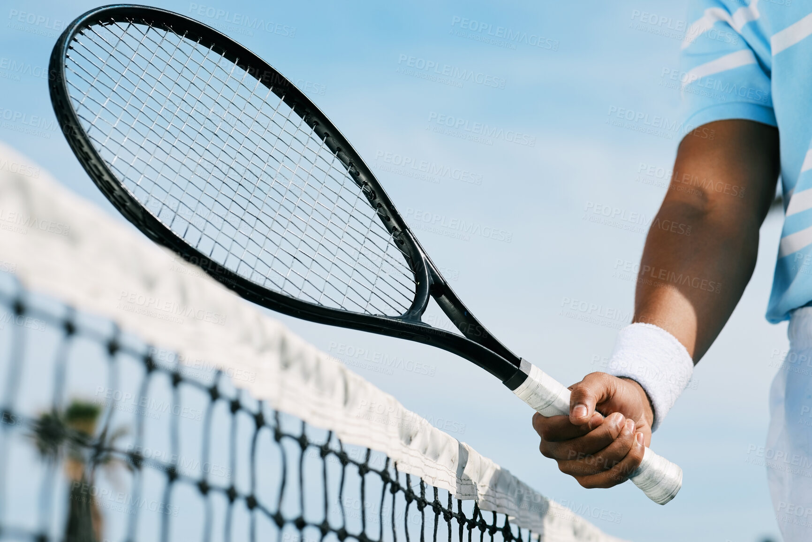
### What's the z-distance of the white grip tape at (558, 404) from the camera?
93.8 cm

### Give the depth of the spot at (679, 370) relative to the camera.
95.4 cm

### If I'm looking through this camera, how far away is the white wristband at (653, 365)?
94.1 cm

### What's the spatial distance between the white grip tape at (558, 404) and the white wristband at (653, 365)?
8.9 cm

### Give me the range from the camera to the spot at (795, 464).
86.8 cm

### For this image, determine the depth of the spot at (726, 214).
98.4 cm

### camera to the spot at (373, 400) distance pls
82.8 cm

